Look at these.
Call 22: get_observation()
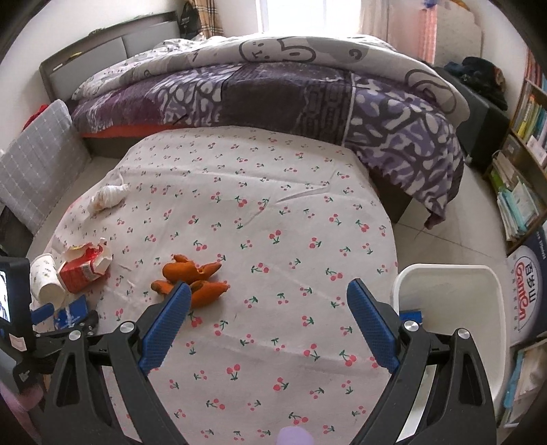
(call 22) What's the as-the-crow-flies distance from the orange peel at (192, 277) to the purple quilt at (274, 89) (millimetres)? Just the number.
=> 361
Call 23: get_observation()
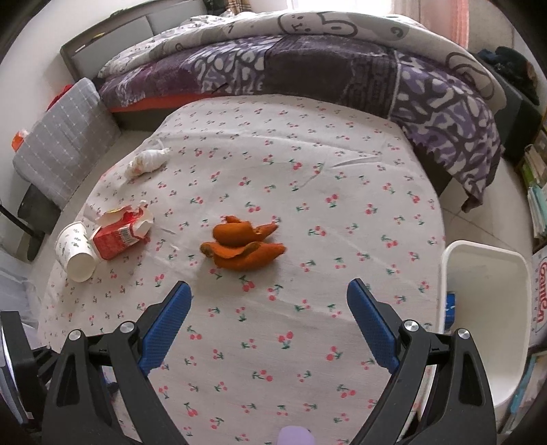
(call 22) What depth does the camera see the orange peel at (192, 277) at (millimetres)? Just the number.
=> 194
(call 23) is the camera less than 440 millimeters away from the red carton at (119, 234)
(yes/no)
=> yes
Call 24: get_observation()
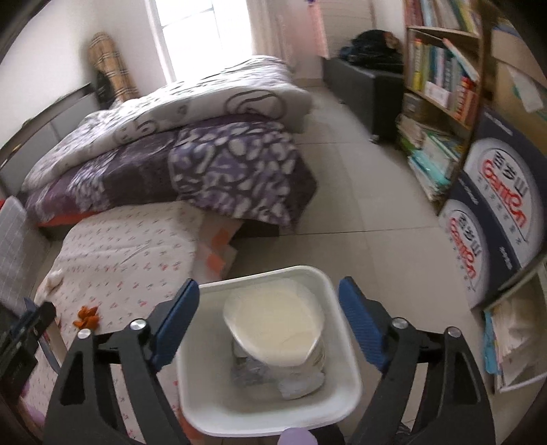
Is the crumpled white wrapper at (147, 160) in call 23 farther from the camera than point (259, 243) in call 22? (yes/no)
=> yes
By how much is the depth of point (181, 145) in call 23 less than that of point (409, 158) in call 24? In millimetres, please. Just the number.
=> 370
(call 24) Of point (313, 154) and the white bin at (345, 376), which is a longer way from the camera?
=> point (313, 154)
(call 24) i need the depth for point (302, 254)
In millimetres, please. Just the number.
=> 618
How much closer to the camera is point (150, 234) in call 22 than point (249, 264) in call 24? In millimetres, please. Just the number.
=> 370
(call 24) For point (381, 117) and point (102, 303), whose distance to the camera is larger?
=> point (381, 117)
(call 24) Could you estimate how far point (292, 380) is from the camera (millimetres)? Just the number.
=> 348
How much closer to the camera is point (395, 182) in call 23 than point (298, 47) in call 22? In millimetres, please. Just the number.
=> 148
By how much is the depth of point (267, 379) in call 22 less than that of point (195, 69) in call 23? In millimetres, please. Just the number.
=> 279
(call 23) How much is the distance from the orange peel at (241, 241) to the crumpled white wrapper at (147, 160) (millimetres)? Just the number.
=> 228
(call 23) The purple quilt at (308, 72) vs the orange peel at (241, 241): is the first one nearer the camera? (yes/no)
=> no
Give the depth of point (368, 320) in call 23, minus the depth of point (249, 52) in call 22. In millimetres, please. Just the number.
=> -334
